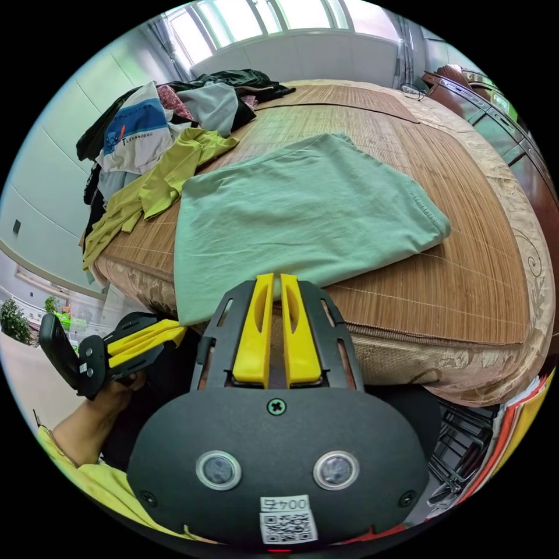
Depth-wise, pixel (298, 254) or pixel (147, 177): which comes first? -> pixel (298, 254)
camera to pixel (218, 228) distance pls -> ~24.2cm
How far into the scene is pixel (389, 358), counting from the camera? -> ~15.4cm
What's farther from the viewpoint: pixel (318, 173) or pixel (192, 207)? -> pixel (192, 207)
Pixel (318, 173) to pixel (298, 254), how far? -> ~16.0cm
